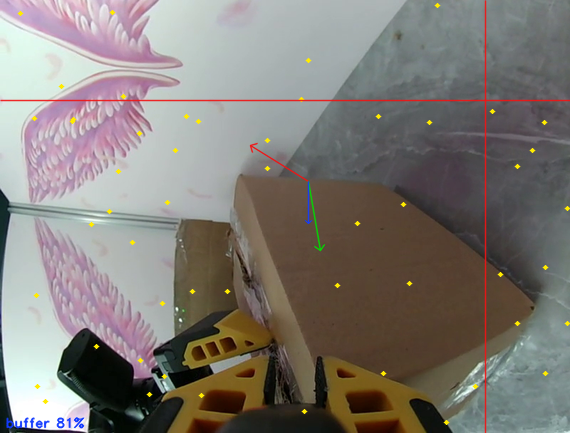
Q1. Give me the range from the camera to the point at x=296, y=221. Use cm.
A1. The camera is 21.9 cm from the point at x=296, y=221.

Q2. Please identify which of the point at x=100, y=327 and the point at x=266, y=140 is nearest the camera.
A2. The nearer one is the point at x=266, y=140.

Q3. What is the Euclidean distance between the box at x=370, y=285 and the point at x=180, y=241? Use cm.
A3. I get 42.4 cm.

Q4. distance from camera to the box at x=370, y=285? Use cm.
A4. I'd say 15.9 cm.

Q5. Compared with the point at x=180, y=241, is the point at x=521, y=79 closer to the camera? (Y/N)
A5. Y.

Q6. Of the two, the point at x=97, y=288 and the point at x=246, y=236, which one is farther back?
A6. The point at x=97, y=288, by depth.

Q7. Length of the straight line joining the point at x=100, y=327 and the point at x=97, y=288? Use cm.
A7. 12.3 cm or so.

